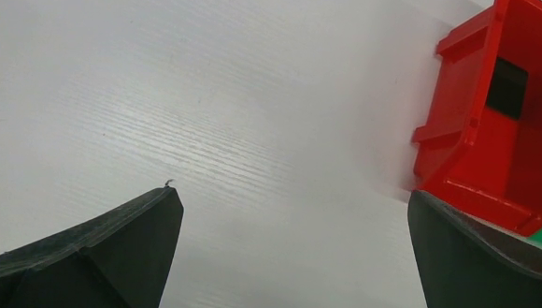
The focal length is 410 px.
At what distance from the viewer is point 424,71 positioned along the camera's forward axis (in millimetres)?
365

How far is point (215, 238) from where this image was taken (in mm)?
309

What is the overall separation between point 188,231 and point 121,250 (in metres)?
0.201

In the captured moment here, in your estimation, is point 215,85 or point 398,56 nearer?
point 215,85

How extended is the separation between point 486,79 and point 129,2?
0.274 meters

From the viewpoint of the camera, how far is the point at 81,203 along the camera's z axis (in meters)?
0.293

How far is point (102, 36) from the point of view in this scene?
308 millimetres

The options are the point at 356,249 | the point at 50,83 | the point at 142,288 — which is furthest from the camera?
the point at 356,249

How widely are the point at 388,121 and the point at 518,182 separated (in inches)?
5.42

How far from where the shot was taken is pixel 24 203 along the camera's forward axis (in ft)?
0.936

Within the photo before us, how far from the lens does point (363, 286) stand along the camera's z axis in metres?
0.330

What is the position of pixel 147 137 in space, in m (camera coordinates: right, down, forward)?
(-0.090, -0.012, 0.307)

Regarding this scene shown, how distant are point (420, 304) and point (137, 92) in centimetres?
28.9

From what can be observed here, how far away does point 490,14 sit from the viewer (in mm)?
301

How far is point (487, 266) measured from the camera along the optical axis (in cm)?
7.9

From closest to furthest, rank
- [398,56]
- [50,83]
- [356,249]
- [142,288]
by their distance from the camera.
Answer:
[142,288], [50,83], [356,249], [398,56]

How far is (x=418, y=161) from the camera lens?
348 mm

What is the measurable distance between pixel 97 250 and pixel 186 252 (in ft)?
0.704

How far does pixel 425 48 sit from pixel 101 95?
28.1 centimetres

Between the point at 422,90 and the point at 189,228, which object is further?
the point at 422,90

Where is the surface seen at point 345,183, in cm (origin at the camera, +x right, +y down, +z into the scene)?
(6.3, 2.5, 33.6)

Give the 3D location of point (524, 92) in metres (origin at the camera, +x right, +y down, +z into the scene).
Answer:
(0.254, -0.062, 0.383)
